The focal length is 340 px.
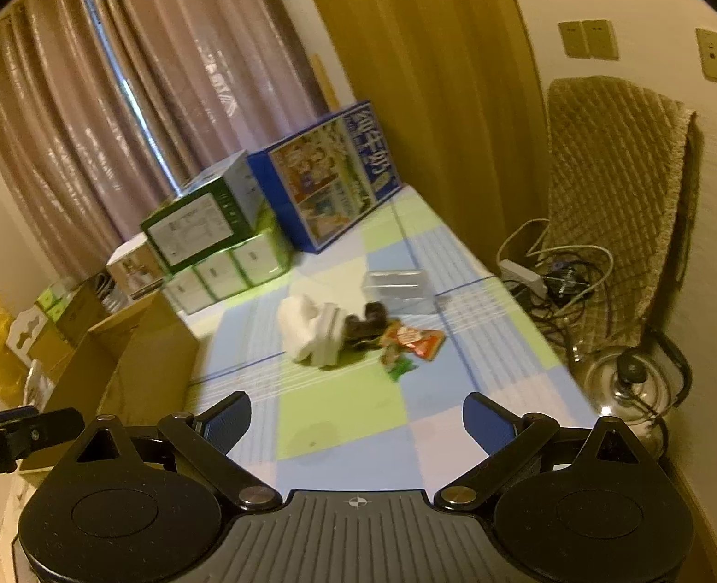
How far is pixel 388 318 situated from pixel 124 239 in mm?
1732

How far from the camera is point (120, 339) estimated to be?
0.54m

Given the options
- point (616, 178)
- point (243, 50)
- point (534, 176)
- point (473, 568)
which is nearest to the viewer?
point (473, 568)

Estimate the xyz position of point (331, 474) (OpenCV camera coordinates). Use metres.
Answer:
(-0.026, 0.178, 0.303)

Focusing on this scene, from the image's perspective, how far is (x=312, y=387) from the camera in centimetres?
41.2

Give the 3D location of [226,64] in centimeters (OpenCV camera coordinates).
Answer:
(-58.5, -103.3, 122.5)

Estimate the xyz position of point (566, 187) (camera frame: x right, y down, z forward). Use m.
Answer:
(0.528, -0.272, 0.737)

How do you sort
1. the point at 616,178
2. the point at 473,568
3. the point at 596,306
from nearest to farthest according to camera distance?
the point at 473,568
the point at 616,178
the point at 596,306

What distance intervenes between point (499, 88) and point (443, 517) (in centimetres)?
96.1

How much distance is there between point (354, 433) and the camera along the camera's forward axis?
0.34m

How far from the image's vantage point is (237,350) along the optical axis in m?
0.53

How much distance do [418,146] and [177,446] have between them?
2.777ft

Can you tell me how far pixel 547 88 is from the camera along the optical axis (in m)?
0.71

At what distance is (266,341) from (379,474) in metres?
0.30

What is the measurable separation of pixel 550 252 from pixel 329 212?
0.65 meters

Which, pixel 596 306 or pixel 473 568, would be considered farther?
pixel 596 306

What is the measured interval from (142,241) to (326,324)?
50.3cm

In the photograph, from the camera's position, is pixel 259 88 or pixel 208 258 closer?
pixel 208 258

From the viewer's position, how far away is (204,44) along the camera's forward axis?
113.7cm

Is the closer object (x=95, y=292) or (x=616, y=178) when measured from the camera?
(x=616, y=178)

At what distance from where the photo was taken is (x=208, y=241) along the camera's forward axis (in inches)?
24.00

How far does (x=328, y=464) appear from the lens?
1.031ft

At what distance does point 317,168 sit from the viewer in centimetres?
63.1
